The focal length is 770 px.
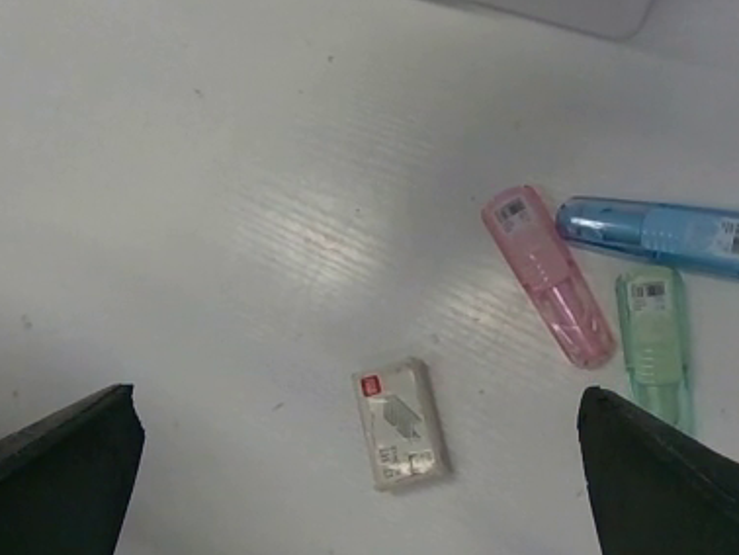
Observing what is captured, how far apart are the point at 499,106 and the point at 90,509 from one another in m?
0.287

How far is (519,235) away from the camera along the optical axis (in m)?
0.335

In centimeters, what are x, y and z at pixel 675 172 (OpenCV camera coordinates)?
(13.3, -4.5, 33.0)

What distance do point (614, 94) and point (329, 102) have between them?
0.458 ft

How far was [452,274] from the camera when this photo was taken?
35.4 cm

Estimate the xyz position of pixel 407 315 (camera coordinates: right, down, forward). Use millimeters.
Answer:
(18, 18, 358)

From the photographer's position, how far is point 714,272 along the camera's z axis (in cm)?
31.2

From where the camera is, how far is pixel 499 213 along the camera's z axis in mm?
340

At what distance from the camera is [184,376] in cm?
39.0

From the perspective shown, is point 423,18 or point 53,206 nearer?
point 423,18

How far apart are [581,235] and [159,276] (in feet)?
0.713

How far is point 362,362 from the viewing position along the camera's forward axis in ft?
1.182

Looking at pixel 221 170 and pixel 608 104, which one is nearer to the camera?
pixel 608 104

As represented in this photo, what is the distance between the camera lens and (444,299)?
353 millimetres

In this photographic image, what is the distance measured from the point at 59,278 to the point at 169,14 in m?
0.161

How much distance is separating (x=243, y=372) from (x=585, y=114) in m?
0.203

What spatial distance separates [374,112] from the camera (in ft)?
1.261

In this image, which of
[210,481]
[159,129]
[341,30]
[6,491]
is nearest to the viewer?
[6,491]

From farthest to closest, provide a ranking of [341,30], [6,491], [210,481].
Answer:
[341,30]
[210,481]
[6,491]

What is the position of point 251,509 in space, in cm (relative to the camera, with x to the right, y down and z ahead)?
(-5.7, 11.1, 36.4)

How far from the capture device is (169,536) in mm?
376

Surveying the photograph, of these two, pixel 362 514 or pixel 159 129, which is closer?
pixel 362 514

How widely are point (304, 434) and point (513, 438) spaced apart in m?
0.099
